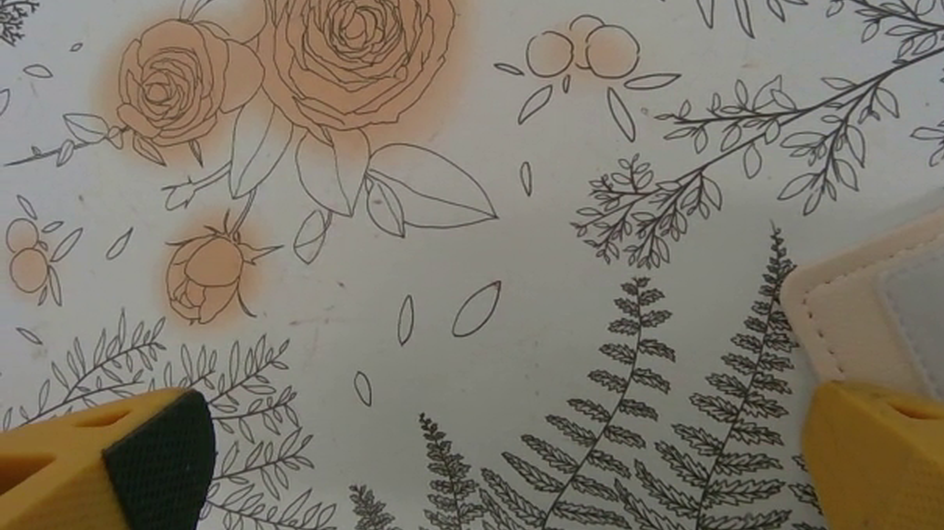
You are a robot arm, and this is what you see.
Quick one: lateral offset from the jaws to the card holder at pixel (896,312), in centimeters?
Maybe 6.0 cm right.
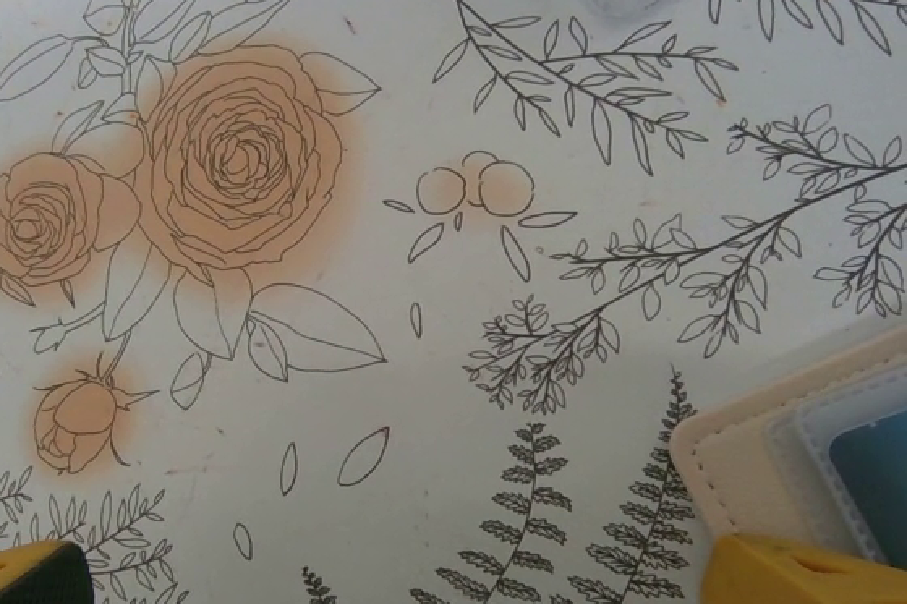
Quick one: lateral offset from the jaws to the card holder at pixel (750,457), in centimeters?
Maybe 5.3 cm right.
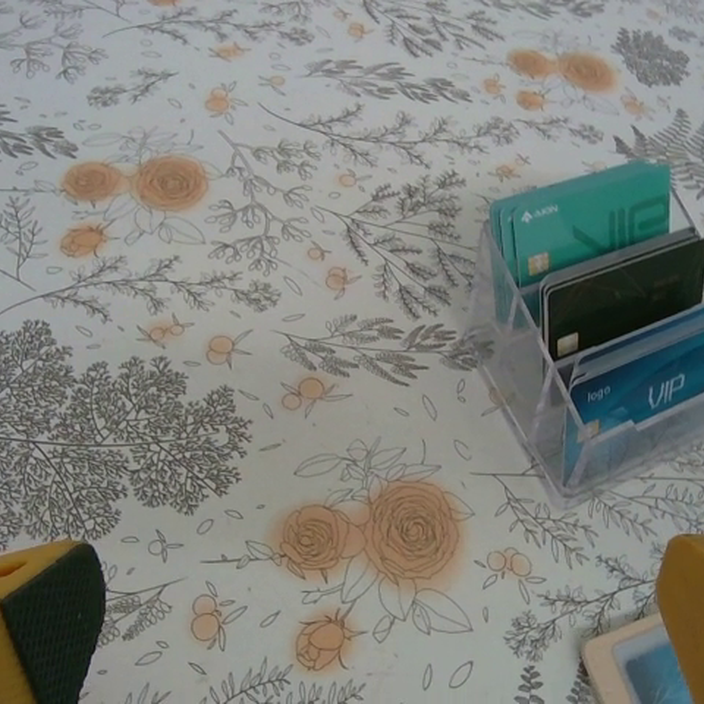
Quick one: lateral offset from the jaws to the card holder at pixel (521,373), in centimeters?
Maybe 6.4 cm right.
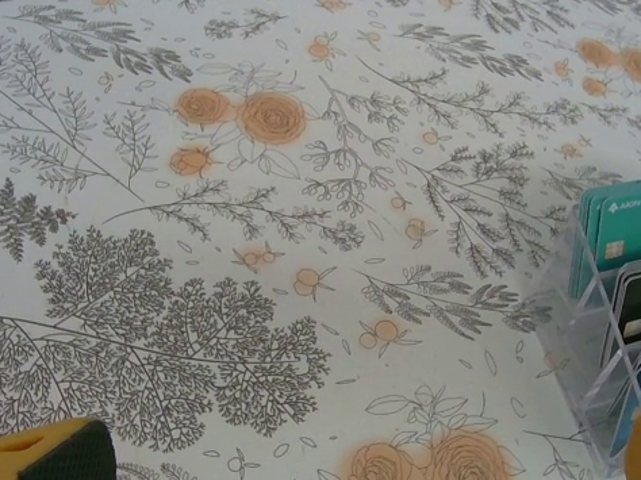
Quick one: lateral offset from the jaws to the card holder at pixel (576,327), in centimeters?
Maybe 10.2 cm right.
